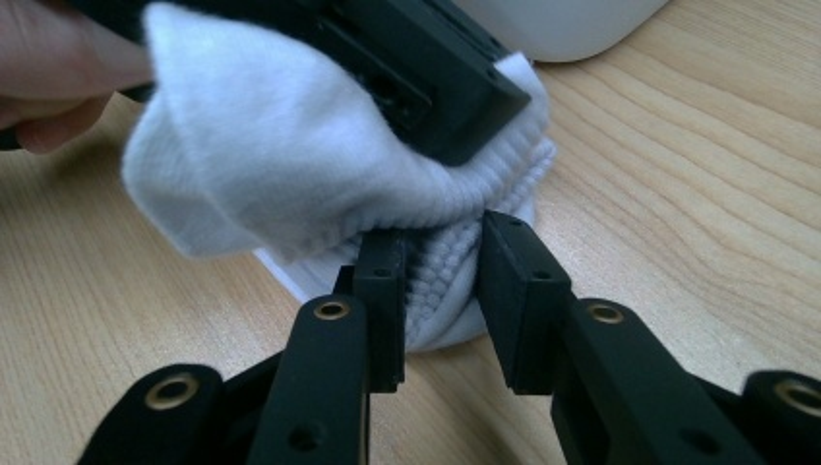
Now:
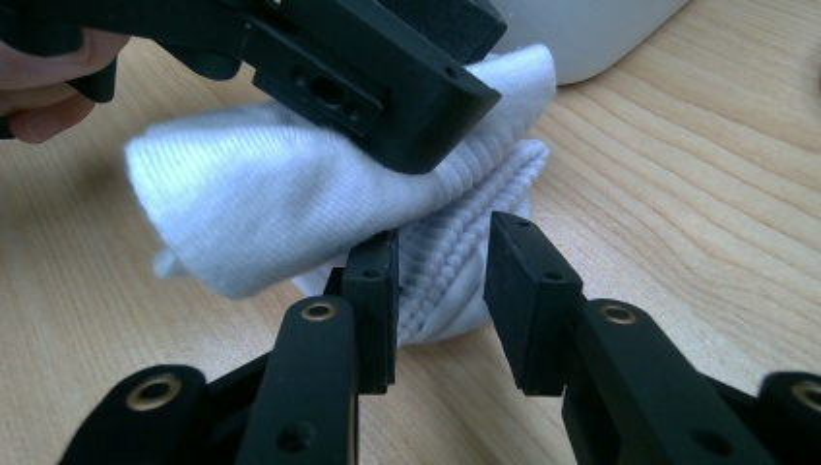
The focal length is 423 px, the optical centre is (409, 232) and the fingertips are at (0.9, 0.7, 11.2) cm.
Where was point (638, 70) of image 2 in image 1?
[646, 47]
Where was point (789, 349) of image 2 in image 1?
[811, 350]
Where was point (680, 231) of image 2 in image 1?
[692, 221]
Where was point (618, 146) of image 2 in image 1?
[625, 128]
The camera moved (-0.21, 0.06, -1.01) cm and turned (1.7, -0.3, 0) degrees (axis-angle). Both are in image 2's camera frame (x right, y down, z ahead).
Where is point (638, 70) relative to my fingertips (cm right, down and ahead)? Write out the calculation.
In image 1: (646, 47)
Lens distortion: small
Corrected for the turn = (646, 47) rotated by (-1.7, 0.3, 0) degrees = (646, 61)
Shift in y = 61 − 70 = -9 px, too small to triangulate
Estimated depth ≈ 16.1 cm
Right of the camera = (x − centre x) × depth ÷ focal length = (638 − 409) × 16.1 ÷ 423 = 8.7 cm
Down from the camera = (y − centre y) × depth ÷ focal length = (70 − 232) × 16.1 ÷ 423 = -6.2 cm
From the fingertips = (right, down, depth) − fingertips = (8.7, -6.2, 16.1) − (0.9, 0.7, 11.2) = (7.8, -6.9, 4.9) cm
Between the fingers? no
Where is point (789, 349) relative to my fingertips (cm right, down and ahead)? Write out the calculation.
In image 1: (811, 350)
Lens distortion: small
Corrected for the turn = (811, 350) rotated by (-1.7, 0.3, 0) degrees = (819, 364)
Shift in x = 819 − 789 = 30 px
Pixels from centre = 819 − 409 = 410 px
Depth = (focal length × move right − pixels from centre × move ahead) ÷ shift = (423 × (-0.21) − 410 × (-1.01)) ÷ 30 = (-88.83 − (-414.1)) ÷ 30 = 325.27 ÷ 30 = 10.8 cm
Right of the camera = (x − centre x) × depth ÷ focal length = (789 − 409) × 10.8 ÷ 423 = 9.7 cm
Down from the camera = (y − centre y) × depth ÷ focal length = (349 − 232) × 10.8 ÷ 423 = 3.0 cm
From the fingertips = (right, down, depth) − fingertips = (9.7, 3.0, 10.8) − (0.9, 0.7, 11.2) = (8.8, 2.3, -0.4) cm
Between the fingers? no
